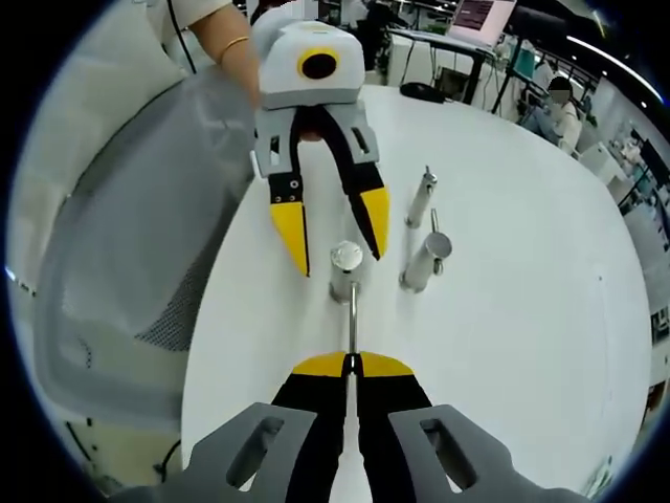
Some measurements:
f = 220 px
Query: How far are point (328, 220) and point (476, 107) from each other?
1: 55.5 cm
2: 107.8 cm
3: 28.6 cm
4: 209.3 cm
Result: 4
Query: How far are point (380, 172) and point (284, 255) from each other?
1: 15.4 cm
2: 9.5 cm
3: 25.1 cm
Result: 1
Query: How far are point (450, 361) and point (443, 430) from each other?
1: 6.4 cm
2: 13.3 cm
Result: 2
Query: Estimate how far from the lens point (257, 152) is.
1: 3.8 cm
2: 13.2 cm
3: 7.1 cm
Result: 2
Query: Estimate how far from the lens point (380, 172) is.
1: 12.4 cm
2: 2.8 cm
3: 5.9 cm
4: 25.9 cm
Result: 4
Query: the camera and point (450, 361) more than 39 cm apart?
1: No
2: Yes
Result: 1
